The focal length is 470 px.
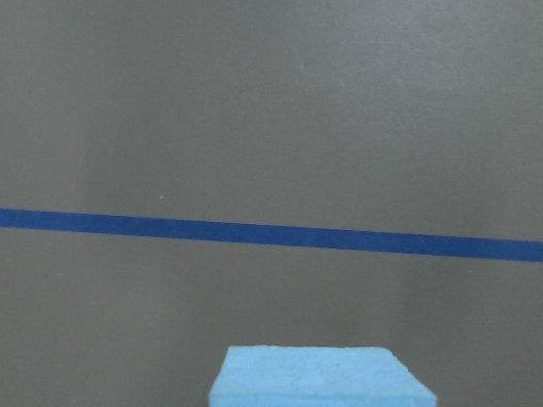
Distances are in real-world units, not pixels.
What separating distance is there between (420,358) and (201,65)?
19.1cm

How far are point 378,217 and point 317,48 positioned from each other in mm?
96

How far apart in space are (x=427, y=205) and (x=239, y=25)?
14.0cm

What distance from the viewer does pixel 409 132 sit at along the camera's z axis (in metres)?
0.25

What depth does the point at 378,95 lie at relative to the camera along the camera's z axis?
0.25m

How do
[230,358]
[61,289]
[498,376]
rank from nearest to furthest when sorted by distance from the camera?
[230,358], [498,376], [61,289]

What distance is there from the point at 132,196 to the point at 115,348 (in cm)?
8.0

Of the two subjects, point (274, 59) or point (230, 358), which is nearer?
point (230, 358)

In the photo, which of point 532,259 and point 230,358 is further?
point 532,259

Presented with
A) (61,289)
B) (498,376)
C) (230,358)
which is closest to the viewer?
(230,358)

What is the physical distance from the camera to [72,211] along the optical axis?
0.26 m

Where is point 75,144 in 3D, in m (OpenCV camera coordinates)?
(-0.107, -0.032, 0.259)

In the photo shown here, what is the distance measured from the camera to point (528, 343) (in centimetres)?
23.2

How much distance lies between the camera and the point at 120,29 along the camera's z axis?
262 millimetres

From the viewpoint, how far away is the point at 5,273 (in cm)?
25.6

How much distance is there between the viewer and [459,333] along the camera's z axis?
0.23 metres

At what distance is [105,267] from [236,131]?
101 mm

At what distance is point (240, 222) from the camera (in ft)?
0.82

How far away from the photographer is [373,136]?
0.25 metres

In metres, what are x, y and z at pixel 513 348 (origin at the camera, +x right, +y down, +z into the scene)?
(0.119, 0.071, 0.233)

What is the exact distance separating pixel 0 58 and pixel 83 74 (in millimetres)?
50

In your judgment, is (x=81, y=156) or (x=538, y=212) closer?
(x=538, y=212)

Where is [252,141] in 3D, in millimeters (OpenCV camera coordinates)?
(-10, -33, 252)
